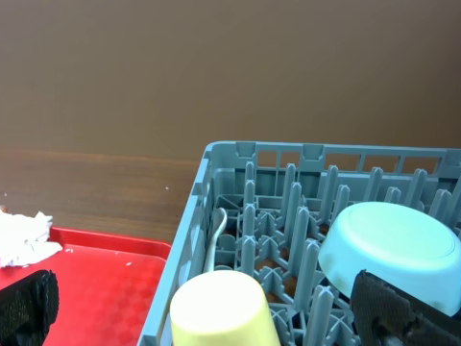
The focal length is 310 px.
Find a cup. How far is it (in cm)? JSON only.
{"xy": [220, 311], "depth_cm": 17.0}
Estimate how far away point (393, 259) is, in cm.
24.0
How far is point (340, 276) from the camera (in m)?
0.269
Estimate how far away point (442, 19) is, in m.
0.470
